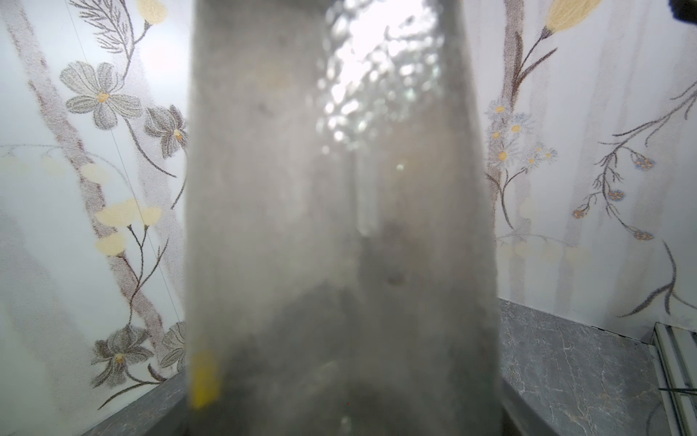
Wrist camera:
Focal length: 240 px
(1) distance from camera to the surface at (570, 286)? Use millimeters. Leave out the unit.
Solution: 556
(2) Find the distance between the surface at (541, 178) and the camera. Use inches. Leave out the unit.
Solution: 21.5
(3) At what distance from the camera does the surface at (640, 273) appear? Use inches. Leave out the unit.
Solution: 19.2
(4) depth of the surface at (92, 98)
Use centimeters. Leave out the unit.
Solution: 40.5
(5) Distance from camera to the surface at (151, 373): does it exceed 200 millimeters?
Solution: yes
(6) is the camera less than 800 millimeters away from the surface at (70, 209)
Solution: yes
